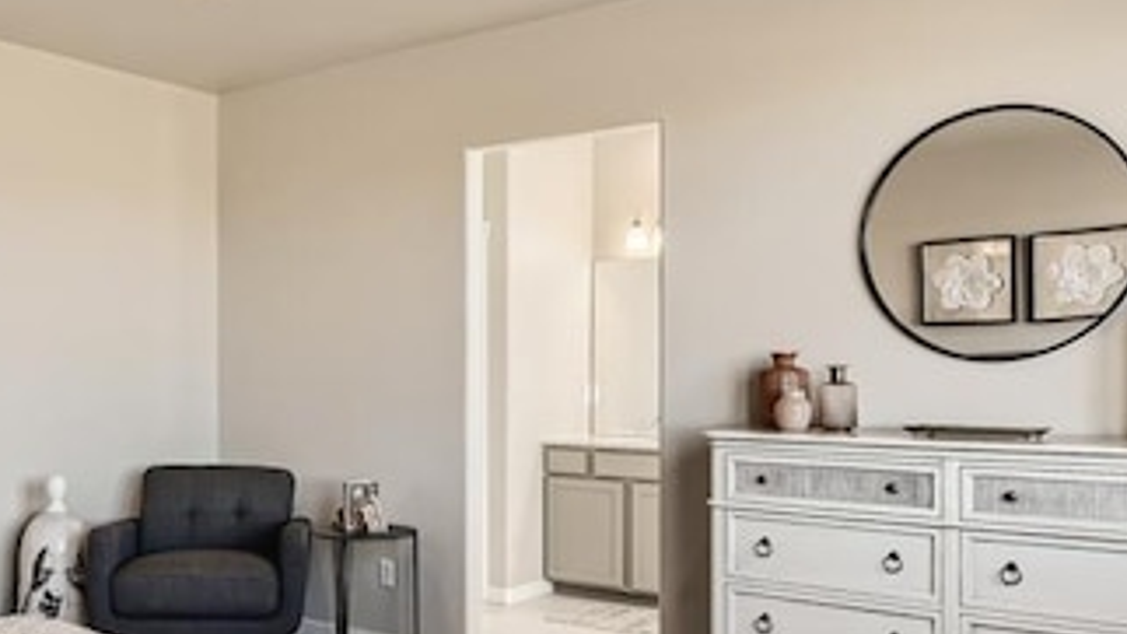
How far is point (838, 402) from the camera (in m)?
3.801
